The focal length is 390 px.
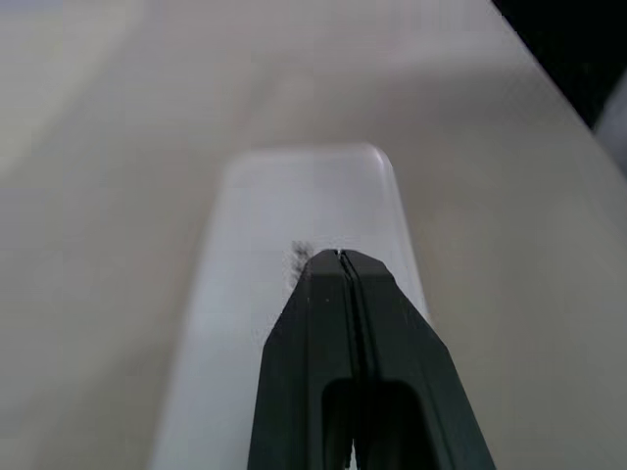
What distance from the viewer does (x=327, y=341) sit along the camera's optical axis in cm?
6.0

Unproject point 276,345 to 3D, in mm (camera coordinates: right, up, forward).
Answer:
(-6, -18, 66)

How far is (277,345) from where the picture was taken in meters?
0.07

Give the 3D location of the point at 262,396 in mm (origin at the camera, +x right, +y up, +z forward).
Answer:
(-8, -25, 60)

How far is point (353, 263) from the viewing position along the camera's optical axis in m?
0.08

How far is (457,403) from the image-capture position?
0.06 m

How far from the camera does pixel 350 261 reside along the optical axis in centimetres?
8.1

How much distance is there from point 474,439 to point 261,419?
0.03m

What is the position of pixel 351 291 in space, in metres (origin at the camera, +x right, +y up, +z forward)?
(0.007, -0.010, 0.070)

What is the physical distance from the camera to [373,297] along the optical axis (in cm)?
6.9

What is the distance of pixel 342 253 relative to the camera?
89 millimetres

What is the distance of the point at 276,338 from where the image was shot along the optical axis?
67 mm

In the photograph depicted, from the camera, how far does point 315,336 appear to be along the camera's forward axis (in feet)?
0.20
